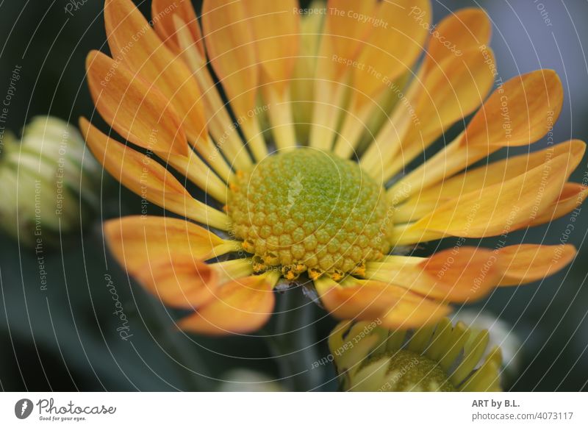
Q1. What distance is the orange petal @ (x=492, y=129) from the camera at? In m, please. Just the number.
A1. 0.085

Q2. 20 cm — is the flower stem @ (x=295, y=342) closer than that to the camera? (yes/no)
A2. Yes

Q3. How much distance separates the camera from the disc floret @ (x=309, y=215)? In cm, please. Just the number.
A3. 8.1

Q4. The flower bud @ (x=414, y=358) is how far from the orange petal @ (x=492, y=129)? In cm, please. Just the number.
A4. 2.5

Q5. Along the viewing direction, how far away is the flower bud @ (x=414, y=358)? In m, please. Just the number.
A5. 0.079

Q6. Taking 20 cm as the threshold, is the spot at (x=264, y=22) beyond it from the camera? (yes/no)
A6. No

